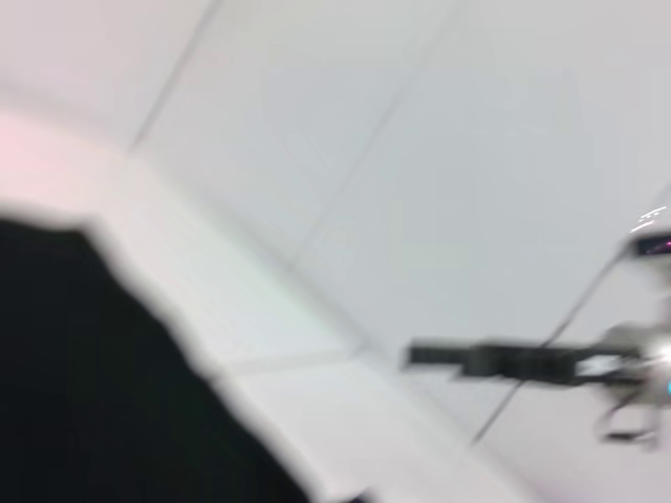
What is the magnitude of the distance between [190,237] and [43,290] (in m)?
0.411

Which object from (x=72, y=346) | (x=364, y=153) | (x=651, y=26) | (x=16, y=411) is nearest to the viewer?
(x=16, y=411)

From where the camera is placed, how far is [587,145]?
809mm

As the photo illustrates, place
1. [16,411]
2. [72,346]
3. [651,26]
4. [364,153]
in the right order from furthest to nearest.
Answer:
[364,153]
[651,26]
[72,346]
[16,411]

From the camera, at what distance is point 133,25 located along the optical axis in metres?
0.983

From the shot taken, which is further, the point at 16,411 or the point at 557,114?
the point at 557,114

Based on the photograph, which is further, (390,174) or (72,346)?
(390,174)

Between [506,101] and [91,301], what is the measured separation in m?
0.577

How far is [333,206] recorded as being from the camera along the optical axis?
960mm

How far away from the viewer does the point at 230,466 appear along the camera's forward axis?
1.719ft

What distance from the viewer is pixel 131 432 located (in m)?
0.492

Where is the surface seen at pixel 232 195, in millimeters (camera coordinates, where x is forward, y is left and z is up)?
(1038, 156, 97)

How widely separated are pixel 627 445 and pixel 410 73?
1.848ft

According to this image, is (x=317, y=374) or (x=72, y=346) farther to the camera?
(x=317, y=374)

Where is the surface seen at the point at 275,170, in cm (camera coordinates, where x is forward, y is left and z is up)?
(100.7, 8.4, 13.4)

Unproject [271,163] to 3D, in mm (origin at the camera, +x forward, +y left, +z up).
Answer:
(1010, 91, 145)

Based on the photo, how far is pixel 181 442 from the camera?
516 mm

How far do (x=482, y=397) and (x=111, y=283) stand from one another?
1.616ft

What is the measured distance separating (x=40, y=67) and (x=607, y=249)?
2.658 ft

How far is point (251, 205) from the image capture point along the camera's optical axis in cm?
102.2

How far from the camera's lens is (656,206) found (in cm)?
77.3

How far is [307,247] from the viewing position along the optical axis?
0.975 meters

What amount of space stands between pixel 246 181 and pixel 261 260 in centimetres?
13.1
